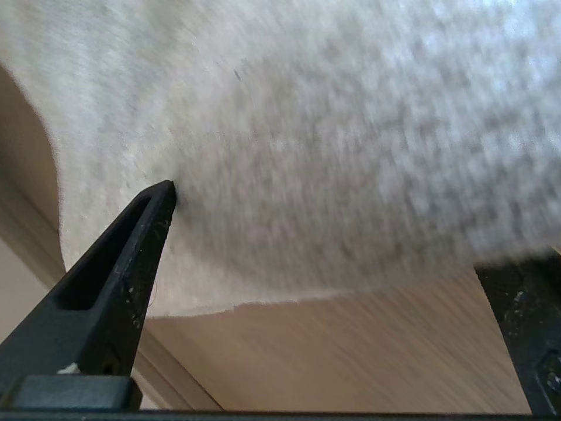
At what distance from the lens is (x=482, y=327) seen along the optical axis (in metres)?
0.158

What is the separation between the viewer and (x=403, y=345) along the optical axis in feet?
0.644

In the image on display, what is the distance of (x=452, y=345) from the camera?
17.4 centimetres

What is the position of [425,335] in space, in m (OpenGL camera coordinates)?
(0.071, -0.061, -0.182)

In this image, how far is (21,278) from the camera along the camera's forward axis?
61.0cm

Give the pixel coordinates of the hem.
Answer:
[204, 304]

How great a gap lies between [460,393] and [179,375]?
0.464 m

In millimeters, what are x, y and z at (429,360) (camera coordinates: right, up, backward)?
(77, -77, -190)

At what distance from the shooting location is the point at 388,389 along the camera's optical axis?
230mm

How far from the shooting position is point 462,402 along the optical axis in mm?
194

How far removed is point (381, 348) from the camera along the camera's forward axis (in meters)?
0.211

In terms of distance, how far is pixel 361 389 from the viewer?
25.3 centimetres
